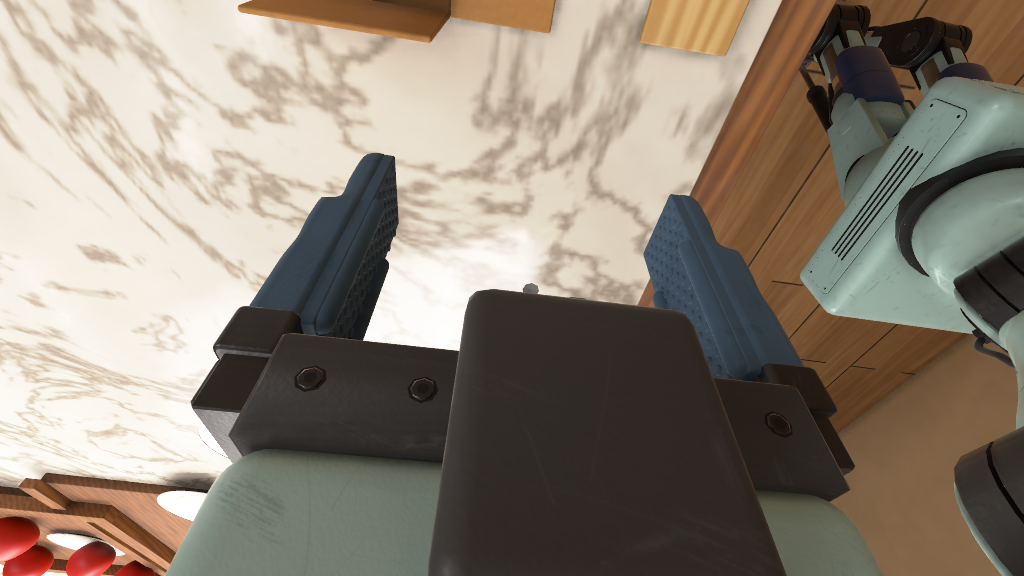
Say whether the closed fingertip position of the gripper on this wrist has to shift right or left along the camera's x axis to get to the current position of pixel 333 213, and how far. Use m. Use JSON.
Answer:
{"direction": "left", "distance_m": 0.054}

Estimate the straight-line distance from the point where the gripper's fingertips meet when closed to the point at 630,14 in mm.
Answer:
317

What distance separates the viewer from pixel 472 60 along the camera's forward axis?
404 mm

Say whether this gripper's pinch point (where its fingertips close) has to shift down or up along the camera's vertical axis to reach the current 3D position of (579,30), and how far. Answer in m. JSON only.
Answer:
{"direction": "up", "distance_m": 0.203}

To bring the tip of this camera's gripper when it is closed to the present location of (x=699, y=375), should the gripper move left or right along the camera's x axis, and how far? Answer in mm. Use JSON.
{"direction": "right", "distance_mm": 16}

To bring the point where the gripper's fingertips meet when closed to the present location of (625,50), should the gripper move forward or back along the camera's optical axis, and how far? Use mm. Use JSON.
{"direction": "forward", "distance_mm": 236}

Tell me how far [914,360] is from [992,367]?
0.262 metres

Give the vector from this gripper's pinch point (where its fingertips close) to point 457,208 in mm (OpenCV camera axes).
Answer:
(-73, -68, 362)

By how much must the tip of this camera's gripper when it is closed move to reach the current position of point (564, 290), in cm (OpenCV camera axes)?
(6.8, 3.3, 44.4)

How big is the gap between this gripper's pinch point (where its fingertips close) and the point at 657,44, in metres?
0.318

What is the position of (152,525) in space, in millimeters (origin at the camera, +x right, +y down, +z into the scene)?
(-1141, 754, 1350)

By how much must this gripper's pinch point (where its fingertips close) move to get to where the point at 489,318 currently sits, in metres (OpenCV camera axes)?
(-0.009, 0.033, -0.103)

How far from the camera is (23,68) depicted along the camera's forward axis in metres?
0.433

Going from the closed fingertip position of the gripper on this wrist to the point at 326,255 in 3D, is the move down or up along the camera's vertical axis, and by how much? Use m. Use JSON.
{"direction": "down", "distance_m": 0.021}

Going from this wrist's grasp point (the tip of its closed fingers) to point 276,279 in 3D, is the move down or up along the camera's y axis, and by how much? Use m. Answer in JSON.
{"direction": "down", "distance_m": 0.027}

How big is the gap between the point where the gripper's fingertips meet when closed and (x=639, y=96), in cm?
32.9

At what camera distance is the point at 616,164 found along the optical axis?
18.40 inches

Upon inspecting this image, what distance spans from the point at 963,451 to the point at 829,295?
2.068m

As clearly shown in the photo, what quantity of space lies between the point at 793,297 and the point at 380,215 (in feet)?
6.791

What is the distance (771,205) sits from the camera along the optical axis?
1.504 metres
